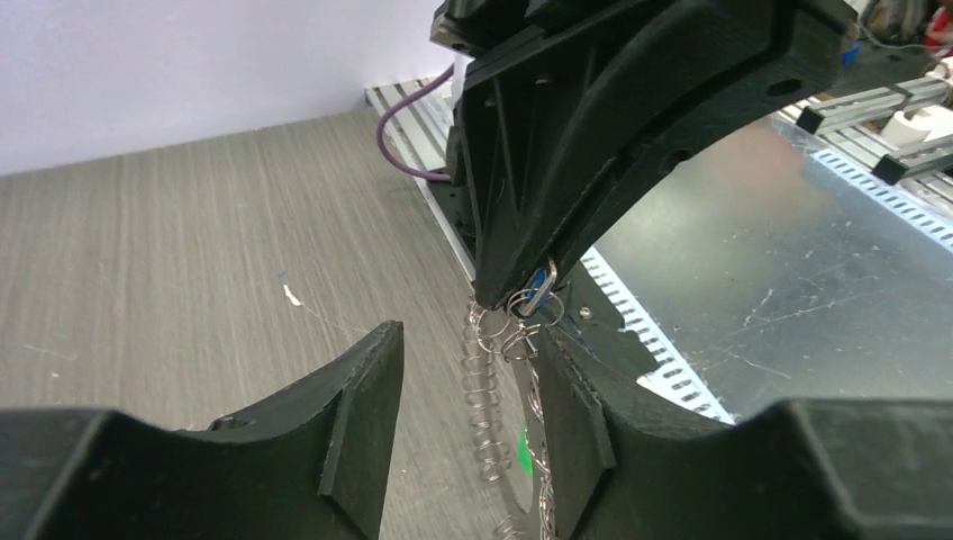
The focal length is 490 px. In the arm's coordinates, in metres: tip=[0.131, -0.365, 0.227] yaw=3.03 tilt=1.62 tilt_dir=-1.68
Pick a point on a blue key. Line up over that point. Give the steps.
Blue key: pixel (537, 284)
Spot straight below the gripper: (476, 528)
Gap right in the image ≈ 0.023 m
Gap up in the image ≈ 0.021 m
Image right, in the arm's axes = (cos(yaw), sin(yaw)) = (cos(3.03), sin(3.03)) = (-0.994, 0.111)
Image up, in the arm's axes = (-sin(yaw), cos(yaw)) = (-0.111, -0.994)
Move = gap right · image right + gap up · image up = 0.023 · (-0.994, 0.111) + 0.021 · (-0.111, -0.994) = (-0.025, -0.018) m
Goal = tip + move = (0.131, -0.365) + (-0.025, -0.018) = (0.106, -0.383) m
Length of the move = √((-0.025)² + (-0.018)²) = 0.031 m
Lined up to begin with (within 0.02 m)? 0.031 ≥ 0.02, so no
